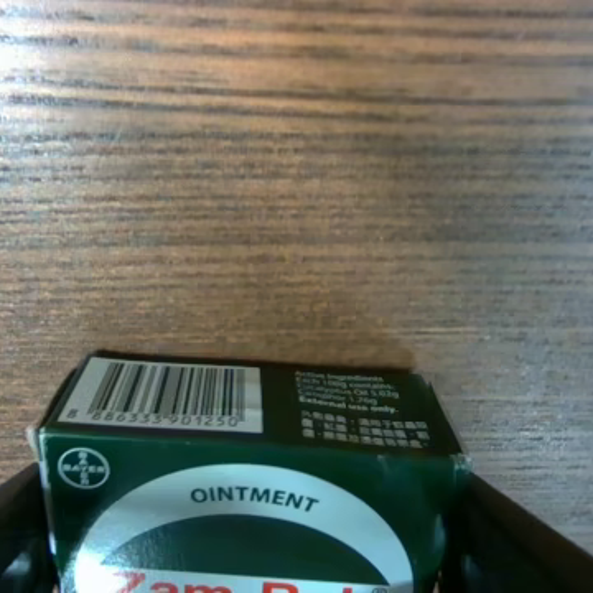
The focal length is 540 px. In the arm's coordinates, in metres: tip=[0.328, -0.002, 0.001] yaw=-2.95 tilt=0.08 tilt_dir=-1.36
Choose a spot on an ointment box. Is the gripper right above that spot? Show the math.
Ointment box: at (247, 496)
Going straight down, the gripper lands at: (246, 486)
Gap right in the image ≈ 0.001 m
Gap up in the image ≈ 0.013 m
Image right, in the arm's axes = (cos(yaw), sin(yaw)) = (cos(-2.95), sin(-2.95)) = (-0.982, -0.190)
Image up, in the arm's axes = (-sin(yaw), cos(yaw)) = (0.190, -0.982)
Move = gap right × image right + gap up × image up = 0.001 × (-0.982, -0.190) + 0.013 × (0.190, -0.982) = (0.001, -0.013) m
Target = tip + move = (0.328, -0.002) + (0.001, -0.013) = (0.329, -0.015) m
Distance to move = √(0.001² + (-0.013)²) = 0.013 m
Lined up (within 0.02 m)? 0.013 < 0.02, so yes
